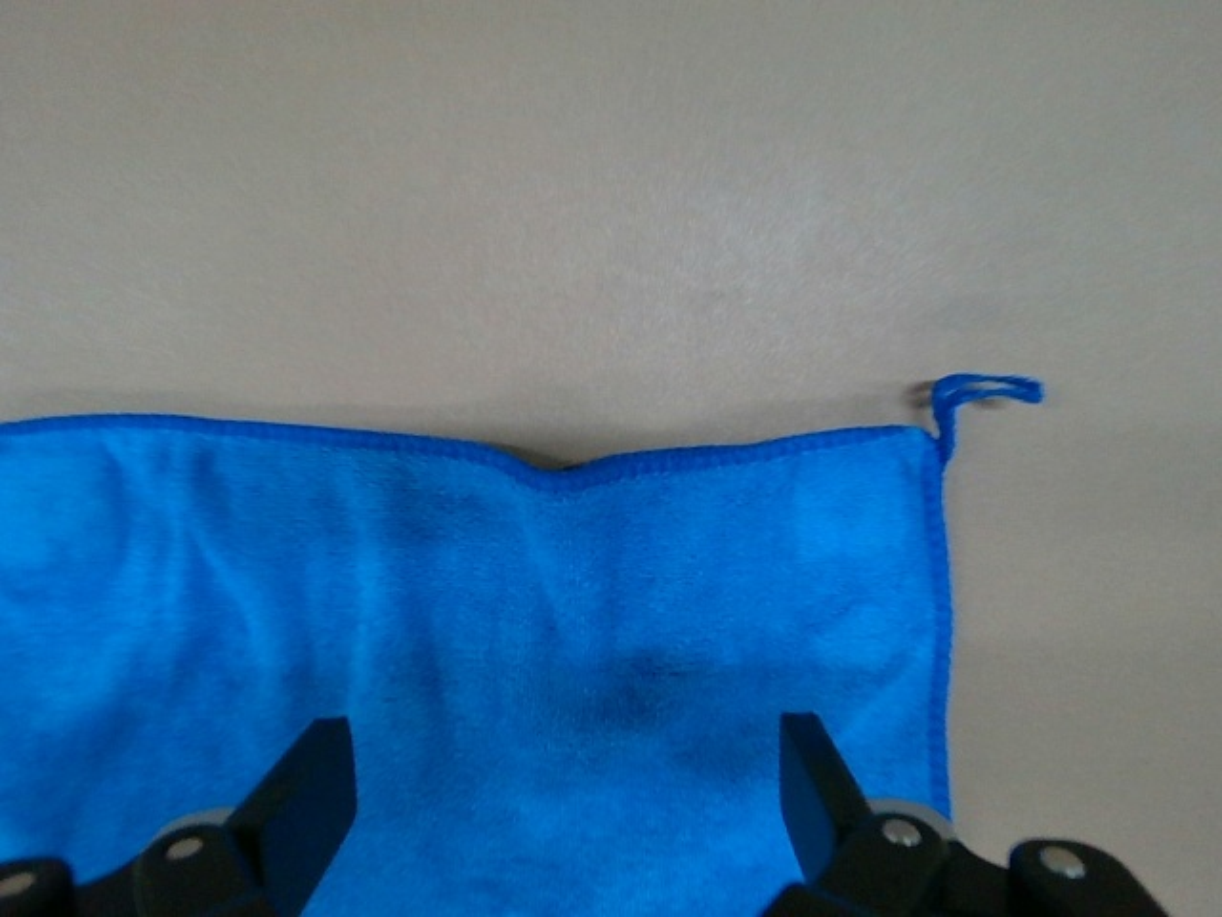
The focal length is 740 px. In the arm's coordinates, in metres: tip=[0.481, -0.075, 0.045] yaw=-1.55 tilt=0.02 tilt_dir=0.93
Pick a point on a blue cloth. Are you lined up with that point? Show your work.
Blue cloth: at (562, 658)
Where the gripper would land: (578, 656)
Offset right in the picture ≈ -0.005 m
Offset up in the picture ≈ 0.000 m
Picture right, in the arm's axes = (cos(yaw), sin(yaw)) = (cos(-1.55), sin(-1.55)) = (0.021, -1.000)
Picture up, in the arm's axes = (-sin(yaw), cos(yaw)) = (1.000, 0.021)
Move = offset right × picture right + offset up × picture up = -0.005 × (0.021, -1.000) + 0.000 × (1.000, 0.021) = (0.000, 0.005) m
New position = tip + move = (0.481, -0.075) + (0.000, 0.005) = (0.481, -0.070) m
Length of the move = √(0.000² + 0.005²) = 0.005 m
Lined up (within 0.02 m)? 0.005 < 0.02, so yes
